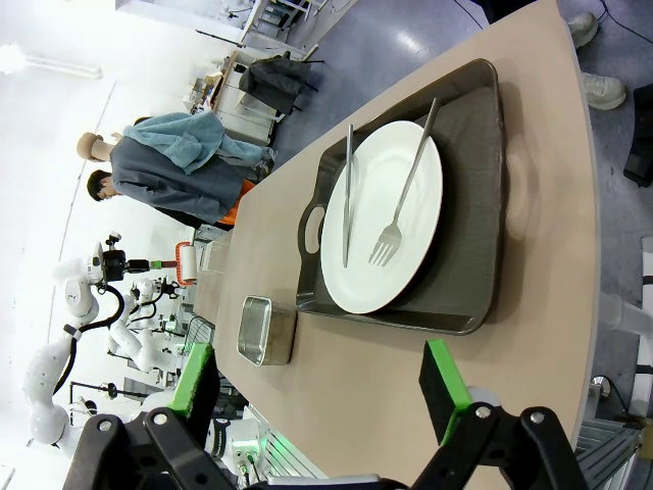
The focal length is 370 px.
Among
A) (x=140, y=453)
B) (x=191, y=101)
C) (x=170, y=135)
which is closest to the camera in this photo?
(x=140, y=453)

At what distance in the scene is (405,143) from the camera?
1.491 feet

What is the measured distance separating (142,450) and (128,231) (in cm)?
451.7

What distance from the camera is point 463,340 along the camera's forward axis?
33.2 cm

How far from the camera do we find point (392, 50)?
2.25 meters

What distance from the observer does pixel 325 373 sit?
21.19 inches

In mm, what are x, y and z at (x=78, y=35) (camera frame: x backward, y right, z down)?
(-3356, -3171, -2749)

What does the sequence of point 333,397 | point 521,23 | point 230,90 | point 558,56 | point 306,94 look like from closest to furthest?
1. point 558,56
2. point 521,23
3. point 333,397
4. point 306,94
5. point 230,90

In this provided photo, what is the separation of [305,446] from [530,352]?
1.330 feet

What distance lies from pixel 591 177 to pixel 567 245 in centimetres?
6.0

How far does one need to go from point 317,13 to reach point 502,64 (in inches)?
175.72

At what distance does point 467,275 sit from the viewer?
1.118 ft

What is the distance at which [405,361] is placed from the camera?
0.40m

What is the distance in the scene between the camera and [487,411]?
3.69 inches

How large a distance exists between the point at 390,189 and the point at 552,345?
0.28 metres

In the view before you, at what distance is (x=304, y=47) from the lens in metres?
3.92

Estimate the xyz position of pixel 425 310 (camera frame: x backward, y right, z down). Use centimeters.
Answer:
(-38.0, 10.4, 6.3)

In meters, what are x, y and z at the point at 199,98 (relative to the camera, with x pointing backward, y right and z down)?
(-4.604, -1.760, -2.103)

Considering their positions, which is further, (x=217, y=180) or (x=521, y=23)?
(x=217, y=180)

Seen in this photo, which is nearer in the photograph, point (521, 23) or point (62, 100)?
point (521, 23)

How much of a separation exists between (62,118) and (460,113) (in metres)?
5.12

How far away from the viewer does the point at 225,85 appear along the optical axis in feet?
13.20

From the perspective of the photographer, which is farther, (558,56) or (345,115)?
(345,115)
